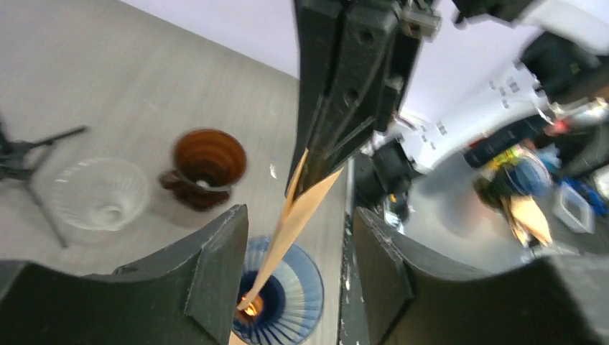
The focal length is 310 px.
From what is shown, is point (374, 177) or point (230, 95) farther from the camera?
point (230, 95)

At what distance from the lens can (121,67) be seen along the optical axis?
0.56 meters

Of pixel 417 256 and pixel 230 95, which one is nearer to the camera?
pixel 417 256

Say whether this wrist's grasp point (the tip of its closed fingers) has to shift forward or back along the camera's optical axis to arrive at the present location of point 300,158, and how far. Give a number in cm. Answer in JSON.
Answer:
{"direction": "forward", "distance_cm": 4.7}

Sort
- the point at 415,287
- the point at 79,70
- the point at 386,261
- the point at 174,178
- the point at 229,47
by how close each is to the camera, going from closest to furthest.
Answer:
the point at 415,287 → the point at 386,261 → the point at 174,178 → the point at 79,70 → the point at 229,47

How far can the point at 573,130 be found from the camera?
2628mm

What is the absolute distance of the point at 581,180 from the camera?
2.95m

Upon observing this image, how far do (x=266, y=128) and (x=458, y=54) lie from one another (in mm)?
460

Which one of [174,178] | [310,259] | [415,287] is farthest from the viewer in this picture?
[174,178]

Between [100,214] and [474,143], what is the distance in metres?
0.85

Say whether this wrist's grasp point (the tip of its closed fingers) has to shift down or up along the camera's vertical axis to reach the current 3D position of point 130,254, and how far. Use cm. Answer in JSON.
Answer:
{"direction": "down", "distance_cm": 8.9}

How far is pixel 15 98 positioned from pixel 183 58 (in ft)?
0.92

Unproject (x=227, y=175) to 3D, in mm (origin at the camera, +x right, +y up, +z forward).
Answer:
(-120, -1, 487)

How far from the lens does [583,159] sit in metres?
3.16

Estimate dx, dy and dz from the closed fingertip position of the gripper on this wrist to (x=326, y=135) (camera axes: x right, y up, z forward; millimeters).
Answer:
(16, 41, 36)

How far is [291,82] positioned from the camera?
729 millimetres

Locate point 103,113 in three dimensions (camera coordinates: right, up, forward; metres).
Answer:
(-0.327, 0.100, 0.500)

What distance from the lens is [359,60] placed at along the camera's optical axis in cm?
16.0

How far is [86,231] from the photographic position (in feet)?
1.33

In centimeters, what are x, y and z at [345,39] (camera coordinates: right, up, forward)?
(2.1, 6.8, 15.7)

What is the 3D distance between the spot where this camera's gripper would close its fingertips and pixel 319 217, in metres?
0.42

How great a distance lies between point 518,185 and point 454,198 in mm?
139

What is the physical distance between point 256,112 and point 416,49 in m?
0.49

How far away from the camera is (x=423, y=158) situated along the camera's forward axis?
0.49 m

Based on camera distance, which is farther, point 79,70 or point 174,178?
point 79,70

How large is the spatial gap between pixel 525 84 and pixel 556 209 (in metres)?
2.73

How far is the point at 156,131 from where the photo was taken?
521 millimetres
